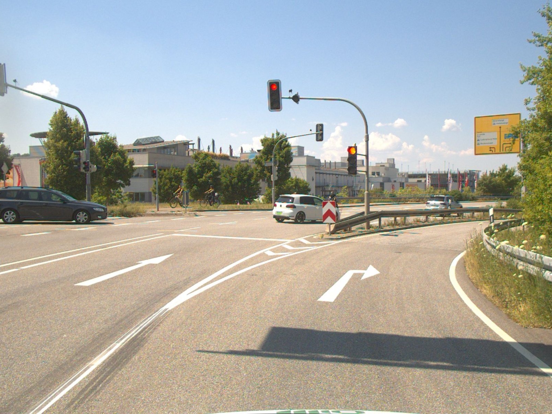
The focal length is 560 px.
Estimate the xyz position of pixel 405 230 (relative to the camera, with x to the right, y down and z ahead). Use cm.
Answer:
(583, 101, 2485)

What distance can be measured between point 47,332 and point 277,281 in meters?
4.68

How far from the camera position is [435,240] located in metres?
20.5

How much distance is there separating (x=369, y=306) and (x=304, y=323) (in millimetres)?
1538

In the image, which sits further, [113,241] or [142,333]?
[113,241]

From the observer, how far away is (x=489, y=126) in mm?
51741

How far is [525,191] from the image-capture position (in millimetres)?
14007

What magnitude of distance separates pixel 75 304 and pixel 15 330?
4.77 feet

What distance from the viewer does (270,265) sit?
1213cm

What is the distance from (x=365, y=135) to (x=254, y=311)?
60.2 ft

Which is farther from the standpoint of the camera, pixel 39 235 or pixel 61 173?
pixel 61 173

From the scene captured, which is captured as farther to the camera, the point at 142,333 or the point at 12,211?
the point at 12,211

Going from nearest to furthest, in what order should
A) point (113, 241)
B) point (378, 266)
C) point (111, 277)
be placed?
1. point (111, 277)
2. point (378, 266)
3. point (113, 241)

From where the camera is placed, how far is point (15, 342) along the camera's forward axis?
5.61m

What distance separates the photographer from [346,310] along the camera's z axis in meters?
7.67

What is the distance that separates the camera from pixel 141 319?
261 inches

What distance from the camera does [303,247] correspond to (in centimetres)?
1632

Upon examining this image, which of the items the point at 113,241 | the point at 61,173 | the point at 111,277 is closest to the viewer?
the point at 111,277

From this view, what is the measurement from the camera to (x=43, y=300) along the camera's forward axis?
25.0 feet

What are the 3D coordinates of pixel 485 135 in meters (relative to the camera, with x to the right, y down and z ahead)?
(19.79, -6.39, 52.00)

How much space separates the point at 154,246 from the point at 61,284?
6175mm

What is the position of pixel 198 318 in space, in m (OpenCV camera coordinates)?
(-0.95, 1.31, 6.92)

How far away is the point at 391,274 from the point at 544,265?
3804 mm
